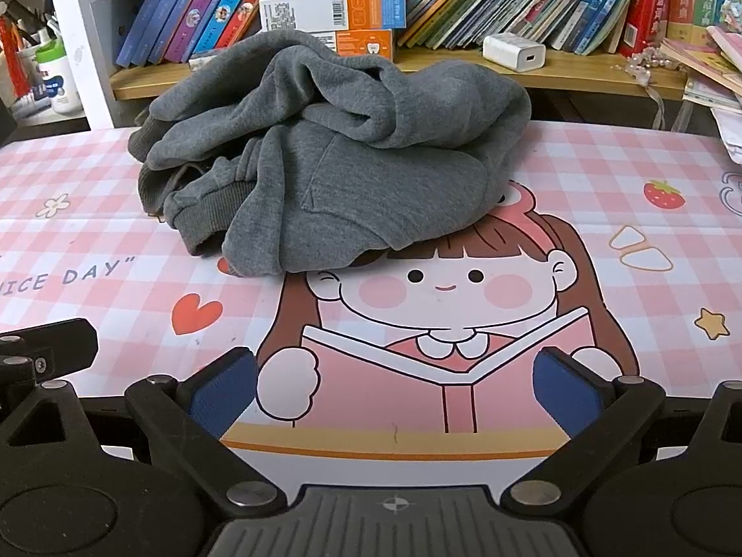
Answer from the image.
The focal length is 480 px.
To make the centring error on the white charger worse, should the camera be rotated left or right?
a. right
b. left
b
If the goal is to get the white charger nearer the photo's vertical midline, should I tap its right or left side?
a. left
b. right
b
